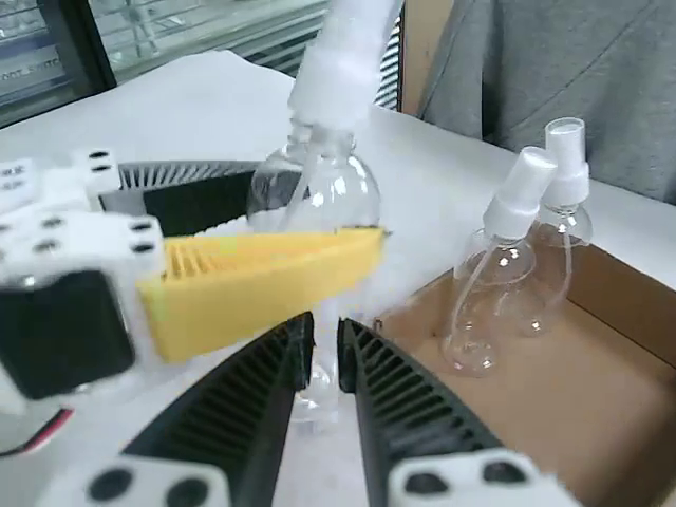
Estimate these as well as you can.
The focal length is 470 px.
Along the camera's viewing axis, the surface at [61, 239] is 0.104 m out.
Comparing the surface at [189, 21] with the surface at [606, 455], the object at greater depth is the surface at [189, 21].
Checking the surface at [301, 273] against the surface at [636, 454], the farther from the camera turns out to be the surface at [636, 454].
